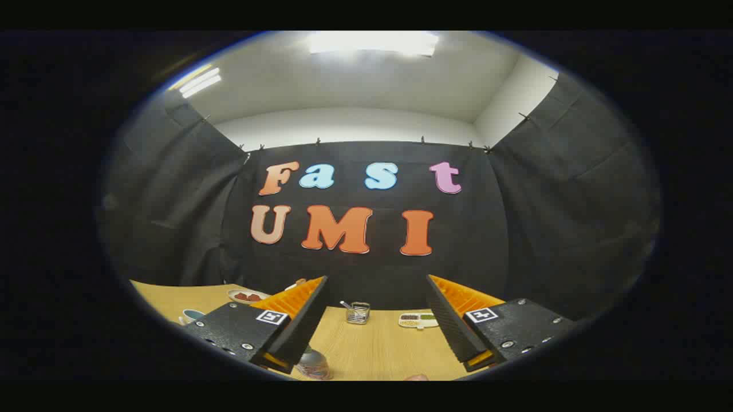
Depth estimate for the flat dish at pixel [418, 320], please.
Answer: around 66.2 centimeters
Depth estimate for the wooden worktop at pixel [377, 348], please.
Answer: around 43.6 centimeters
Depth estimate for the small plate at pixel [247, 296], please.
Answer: around 69.4 centimeters
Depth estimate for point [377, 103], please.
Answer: around 172.3 centimeters
